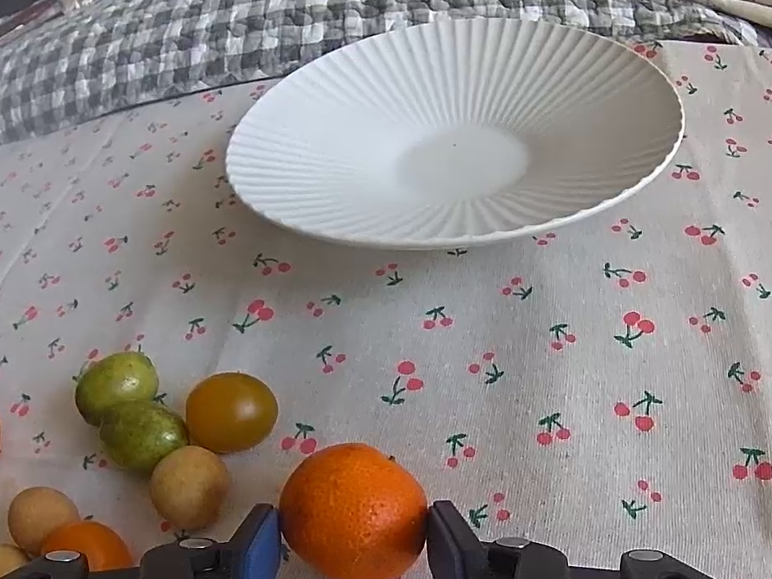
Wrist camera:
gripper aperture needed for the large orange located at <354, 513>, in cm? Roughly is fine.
3 cm.
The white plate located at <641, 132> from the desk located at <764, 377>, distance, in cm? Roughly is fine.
12 cm.
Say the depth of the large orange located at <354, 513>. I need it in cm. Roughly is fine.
13 cm.
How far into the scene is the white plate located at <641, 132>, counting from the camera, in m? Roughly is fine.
0.23 m.
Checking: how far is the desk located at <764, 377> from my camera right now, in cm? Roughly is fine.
18 cm.
